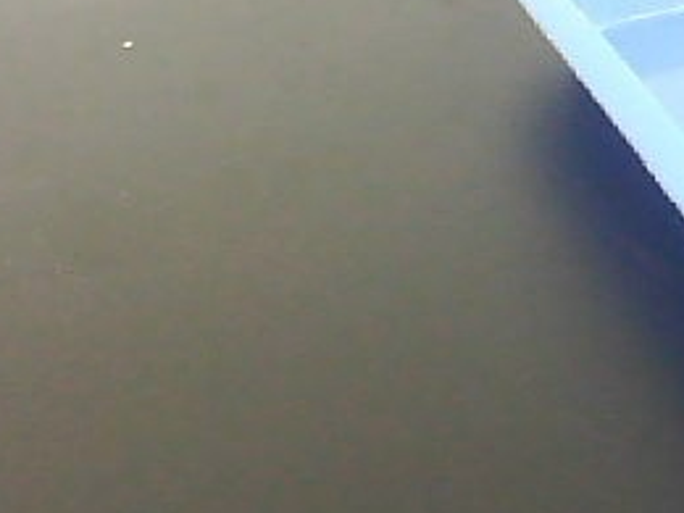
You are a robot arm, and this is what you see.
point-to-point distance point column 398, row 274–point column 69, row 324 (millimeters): 95
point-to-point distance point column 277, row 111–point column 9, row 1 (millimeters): 187
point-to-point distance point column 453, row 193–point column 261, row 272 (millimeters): 64
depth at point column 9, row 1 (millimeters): 578
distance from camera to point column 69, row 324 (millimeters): 367
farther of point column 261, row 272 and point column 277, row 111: point column 277, row 111
